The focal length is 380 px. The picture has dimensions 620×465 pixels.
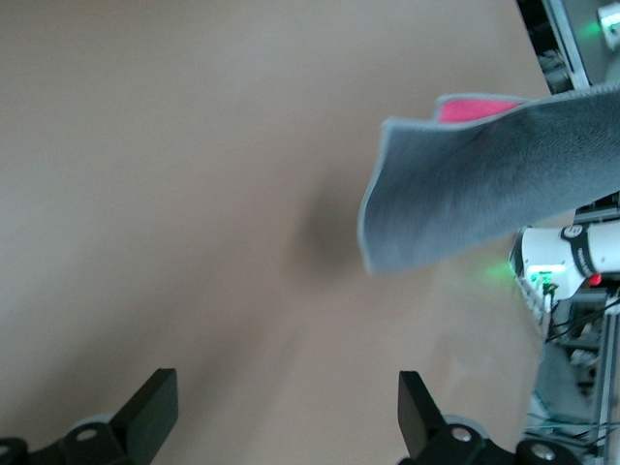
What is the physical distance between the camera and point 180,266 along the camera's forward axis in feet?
1.295

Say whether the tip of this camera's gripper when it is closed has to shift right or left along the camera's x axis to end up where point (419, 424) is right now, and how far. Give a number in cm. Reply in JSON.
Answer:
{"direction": "right", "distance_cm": 4.4}

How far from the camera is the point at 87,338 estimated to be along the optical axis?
1.089ft

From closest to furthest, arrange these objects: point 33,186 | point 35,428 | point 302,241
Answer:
point 35,428
point 33,186
point 302,241

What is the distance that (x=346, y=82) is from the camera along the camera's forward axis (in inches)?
23.76

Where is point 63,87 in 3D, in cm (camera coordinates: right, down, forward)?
(-23.3, -13.9, 34.7)

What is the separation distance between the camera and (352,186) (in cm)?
57.9

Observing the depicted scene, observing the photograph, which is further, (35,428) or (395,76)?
(395,76)

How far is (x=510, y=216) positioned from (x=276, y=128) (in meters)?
0.315

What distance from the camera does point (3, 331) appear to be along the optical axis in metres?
0.296

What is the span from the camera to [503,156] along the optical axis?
29.3 centimetres

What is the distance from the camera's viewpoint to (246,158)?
464 mm

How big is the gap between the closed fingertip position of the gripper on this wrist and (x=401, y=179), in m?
0.229

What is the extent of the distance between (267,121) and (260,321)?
0.839 feet

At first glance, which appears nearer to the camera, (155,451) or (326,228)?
(155,451)

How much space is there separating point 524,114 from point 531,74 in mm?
1173

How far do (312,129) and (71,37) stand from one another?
298mm

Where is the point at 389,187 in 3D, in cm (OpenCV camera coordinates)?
(7.1, -4.5, 34.5)

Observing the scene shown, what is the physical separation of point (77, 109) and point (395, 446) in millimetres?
597

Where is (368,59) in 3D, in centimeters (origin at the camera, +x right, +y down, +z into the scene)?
(9.7, -30.8, 64.9)

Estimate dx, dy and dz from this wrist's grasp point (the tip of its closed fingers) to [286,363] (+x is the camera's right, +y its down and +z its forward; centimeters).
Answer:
(-2.3, 9.4, 29.6)

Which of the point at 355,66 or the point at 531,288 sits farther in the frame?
the point at 531,288

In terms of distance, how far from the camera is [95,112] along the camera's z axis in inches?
14.25

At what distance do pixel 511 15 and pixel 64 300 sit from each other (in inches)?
55.88

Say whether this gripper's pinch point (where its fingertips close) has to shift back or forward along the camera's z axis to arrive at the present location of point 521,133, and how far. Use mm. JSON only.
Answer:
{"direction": "forward", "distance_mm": 118}

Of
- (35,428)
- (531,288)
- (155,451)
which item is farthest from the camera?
(531,288)

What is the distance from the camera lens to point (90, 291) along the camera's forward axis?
33.8cm
